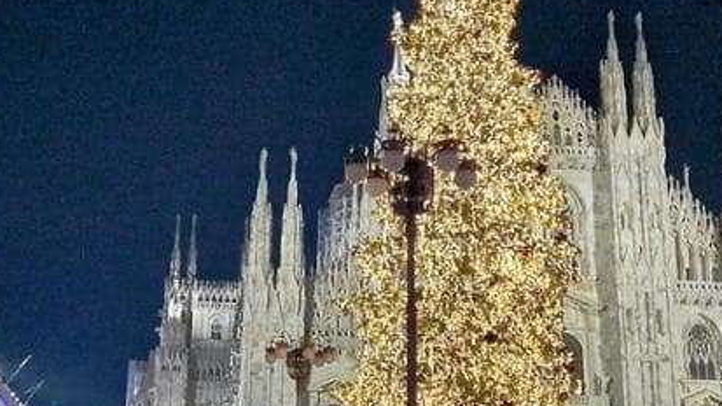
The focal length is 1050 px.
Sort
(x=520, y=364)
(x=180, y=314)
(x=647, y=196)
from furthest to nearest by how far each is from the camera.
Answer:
(x=180, y=314) > (x=647, y=196) > (x=520, y=364)

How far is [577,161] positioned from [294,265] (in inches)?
513

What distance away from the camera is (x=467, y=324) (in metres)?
22.2

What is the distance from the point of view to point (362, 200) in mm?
41867

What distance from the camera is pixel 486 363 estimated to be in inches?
874

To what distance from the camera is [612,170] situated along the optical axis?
143ft

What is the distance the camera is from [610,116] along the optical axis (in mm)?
44520

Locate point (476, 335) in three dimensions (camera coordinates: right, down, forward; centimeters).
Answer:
(246, 281, 2225)

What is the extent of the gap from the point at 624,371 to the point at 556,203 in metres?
18.1

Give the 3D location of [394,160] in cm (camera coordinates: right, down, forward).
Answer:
(53, -66, 1645)

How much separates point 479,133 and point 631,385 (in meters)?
19.7

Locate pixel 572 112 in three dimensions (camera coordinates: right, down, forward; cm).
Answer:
(922, -395, 4546)

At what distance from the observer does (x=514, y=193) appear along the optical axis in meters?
23.7

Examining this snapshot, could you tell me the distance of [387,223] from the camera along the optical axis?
81.5 feet

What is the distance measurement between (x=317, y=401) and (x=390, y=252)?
1740cm

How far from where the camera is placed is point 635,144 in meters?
44.0

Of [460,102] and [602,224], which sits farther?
[602,224]

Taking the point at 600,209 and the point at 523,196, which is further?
the point at 600,209

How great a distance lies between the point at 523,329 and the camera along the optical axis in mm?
22827

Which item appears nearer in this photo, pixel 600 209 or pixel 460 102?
pixel 460 102

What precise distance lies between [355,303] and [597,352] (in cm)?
2078

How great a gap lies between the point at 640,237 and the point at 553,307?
2009cm

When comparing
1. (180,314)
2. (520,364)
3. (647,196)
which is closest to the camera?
(520,364)
